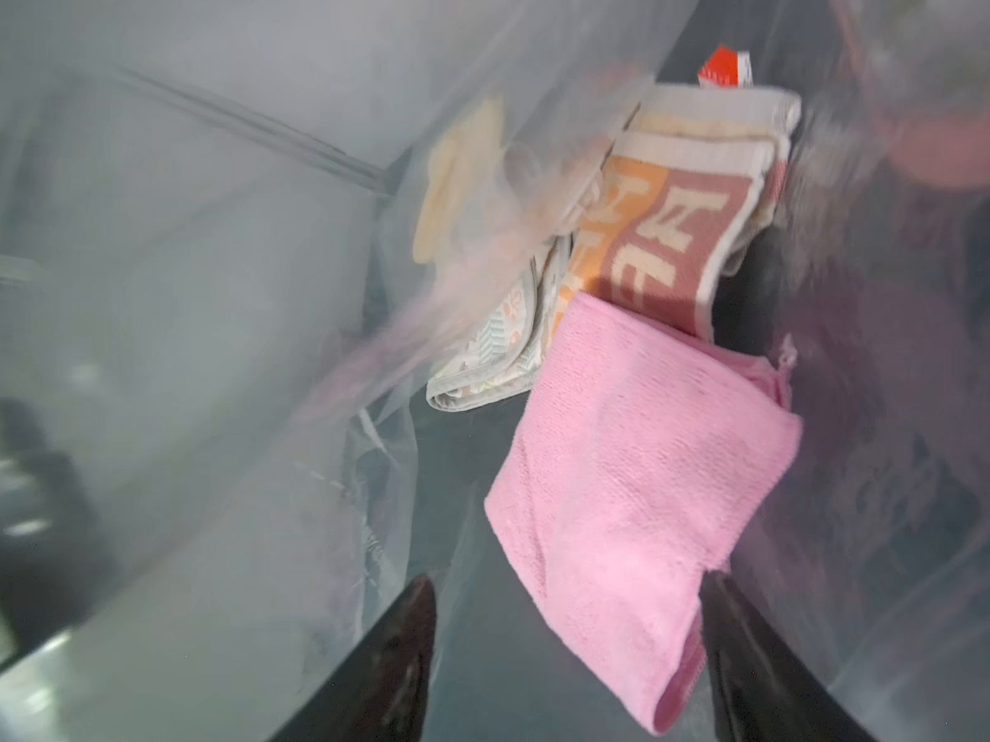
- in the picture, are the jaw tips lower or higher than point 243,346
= lower
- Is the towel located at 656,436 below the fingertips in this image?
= no
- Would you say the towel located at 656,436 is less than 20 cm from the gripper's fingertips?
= yes
